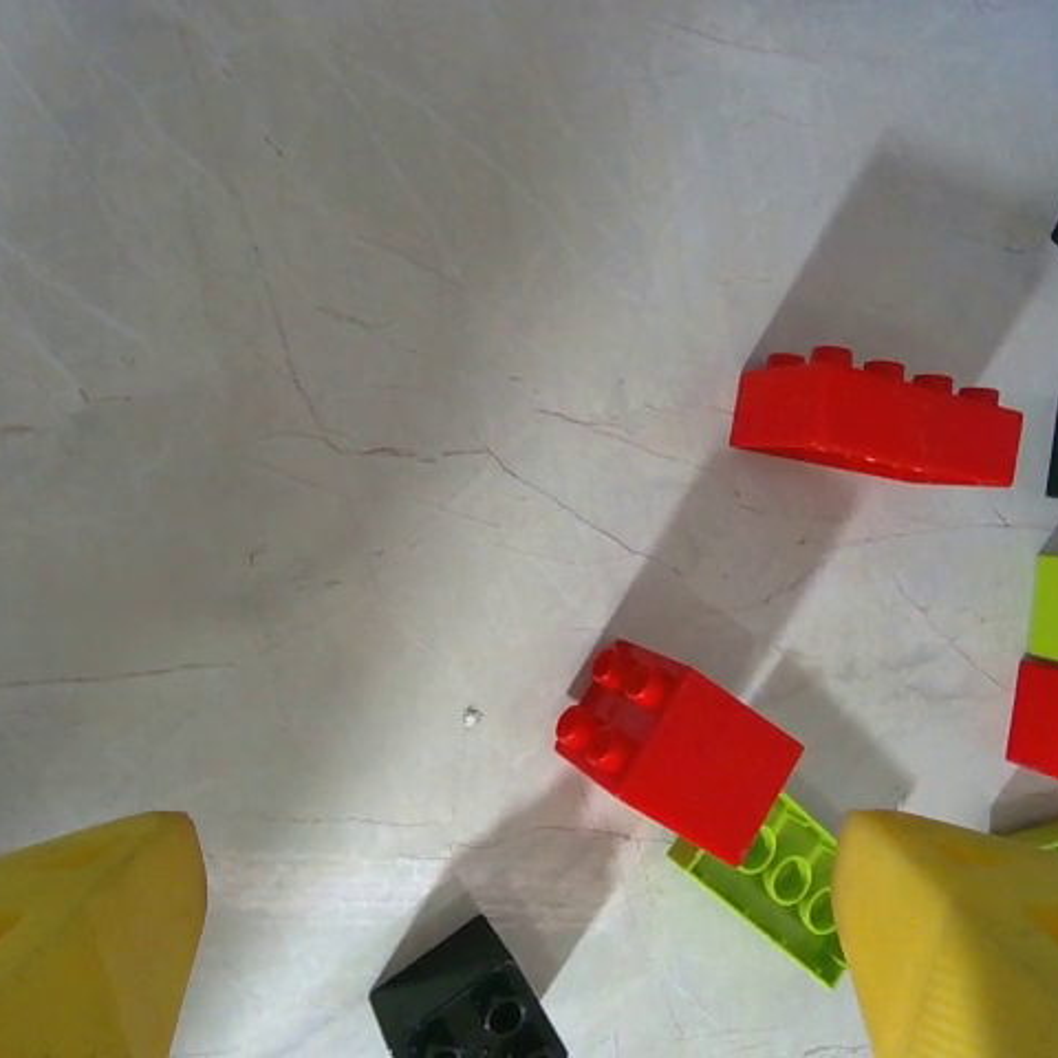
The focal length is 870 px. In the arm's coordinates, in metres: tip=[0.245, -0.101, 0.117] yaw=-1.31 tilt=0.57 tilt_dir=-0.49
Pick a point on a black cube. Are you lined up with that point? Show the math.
Black cube: at (463, 1003)
Going straight down, the gripper lands at: (325, 676)
Offset right in the picture: about 0.025 m
Offset up in the picture: about -0.070 m
Picture right, in the arm's axes = (cos(yaw), sin(yaw)) = (cos(-1.31), sin(-1.31)) = (0.258, -0.966)
Picture up, in the arm's axes = (-sin(yaw), cos(yaw)) = (0.966, 0.258)
Move = offset right * picture right + offset up * picture up = 0.025 * (0.258, -0.966) + (-0.070) * (0.966, 0.258) = (-0.061, -0.042) m
New position = tip + move = (0.245, -0.101) + (-0.061, -0.042) = (0.184, -0.143) m
Distance to move = sqrt((-0.061)^2 + (-0.042)^2) = 0.074 m
Lined up (within 0.02 m)? 0.074 >= 0.02, so no
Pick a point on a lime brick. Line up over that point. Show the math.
Lime brick: at (765, 871)
Going straight down, the gripper lands at: (325, 676)
Offset right in the picture: about 0.109 m
Offset up in the picture: about -0.059 m
Picture right, in the arm's axes = (cos(yaw), sin(yaw)) = (cos(-1.31), sin(-1.31)) = (0.258, -0.966)
Picture up, in the arm's axes = (-sin(yaw), cos(yaw)) = (0.966, 0.258)
Move = offset right * picture right + offset up * picture up = 0.109 * (0.258, -0.966) + (-0.059) * (0.966, 0.258) = (-0.029, -0.121) m
New position = tip + move = (0.245, -0.101) + (-0.029, -0.121) = (0.216, -0.222) m
Distance to move = sqrt((-0.029)^2 + (-0.121)^2) = 0.124 m
Lined up to begin with (within 0.02 m)? 0.124 >= 0.02, so no
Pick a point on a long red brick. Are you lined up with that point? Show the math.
Long red brick: at (876, 419)
Going straight down, the gripper lands at: (325, 676)
Offset right in the picture: about 0.118 m
Offset up in the picture: about 0.054 m
Picture right, in the arm's axes = (cos(yaw), sin(yaw)) = (cos(-1.31), sin(-1.31)) = (0.258, -0.966)
Picture up, in the arm's axes = (-sin(yaw), cos(yaw)) = (0.966, 0.258)
Move = offset right * picture right + offset up * picture up = 0.118 * (0.258, -0.966) + 0.054 * (0.966, 0.258) = (0.083, -0.100) m
New position = tip + move = (0.245, -0.101) + (0.083, -0.100) = (0.328, -0.201) m
Distance to move = sqrt(0.083^2 + (-0.100)^2) = 0.130 m
Lined up (within 0.02 m)? 0.130 >= 0.02, so no
